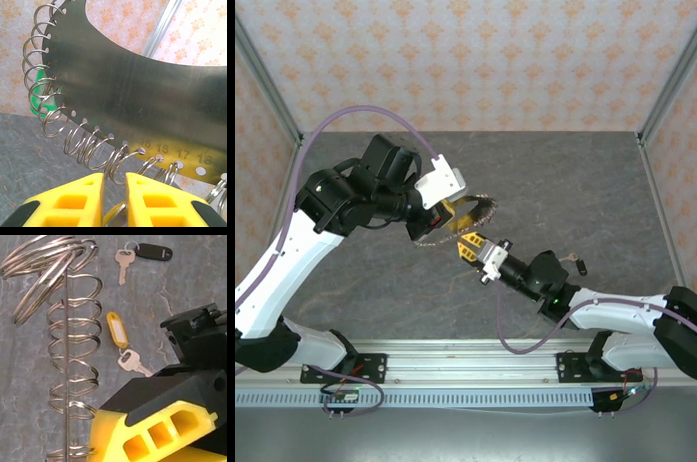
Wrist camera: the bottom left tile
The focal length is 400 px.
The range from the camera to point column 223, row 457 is 7.0 inches.
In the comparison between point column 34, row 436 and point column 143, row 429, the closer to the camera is point column 143, row 429.
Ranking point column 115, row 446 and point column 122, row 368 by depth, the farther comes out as point column 122, row 368.
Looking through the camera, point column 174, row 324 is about 8.2 inches away.
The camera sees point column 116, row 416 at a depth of 6.9 inches.
